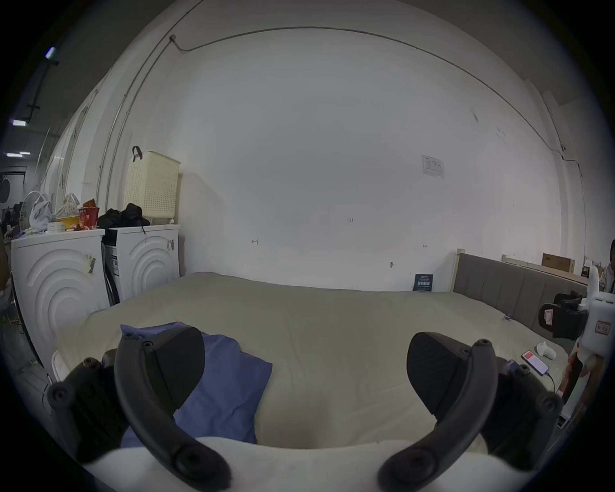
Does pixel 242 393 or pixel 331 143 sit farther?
pixel 331 143

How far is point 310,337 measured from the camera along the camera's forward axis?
0.610 meters

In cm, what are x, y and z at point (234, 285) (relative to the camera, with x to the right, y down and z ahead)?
(-44.7, 23.6, 103.5)

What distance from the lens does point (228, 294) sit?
891 millimetres

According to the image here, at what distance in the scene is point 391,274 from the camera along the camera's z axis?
117.8 centimetres

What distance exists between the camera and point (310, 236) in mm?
1179

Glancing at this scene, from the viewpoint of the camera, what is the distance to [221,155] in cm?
113.7

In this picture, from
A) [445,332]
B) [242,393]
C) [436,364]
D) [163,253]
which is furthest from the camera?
[163,253]

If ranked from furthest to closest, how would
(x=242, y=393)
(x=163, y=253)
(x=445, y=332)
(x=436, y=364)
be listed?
(x=163, y=253) > (x=445, y=332) > (x=242, y=393) > (x=436, y=364)

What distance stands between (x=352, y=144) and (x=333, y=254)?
29.74 inches

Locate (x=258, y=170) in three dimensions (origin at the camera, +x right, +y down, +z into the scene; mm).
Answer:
(-337, -519, 1139)

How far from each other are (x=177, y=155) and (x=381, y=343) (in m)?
1.874

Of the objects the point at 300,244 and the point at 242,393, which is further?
the point at 300,244

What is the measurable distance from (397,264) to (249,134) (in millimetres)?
1405

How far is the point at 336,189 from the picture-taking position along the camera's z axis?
1.125 metres

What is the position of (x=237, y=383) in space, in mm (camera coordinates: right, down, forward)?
(-177, 348, 352)

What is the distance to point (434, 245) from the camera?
1126 mm

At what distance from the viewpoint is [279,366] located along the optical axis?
1.464 feet

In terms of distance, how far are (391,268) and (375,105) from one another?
1201mm

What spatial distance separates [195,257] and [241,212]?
0.545 m

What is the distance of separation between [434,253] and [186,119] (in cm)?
232.3

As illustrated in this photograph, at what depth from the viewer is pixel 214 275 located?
3.804ft

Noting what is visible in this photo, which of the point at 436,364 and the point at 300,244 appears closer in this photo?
the point at 436,364
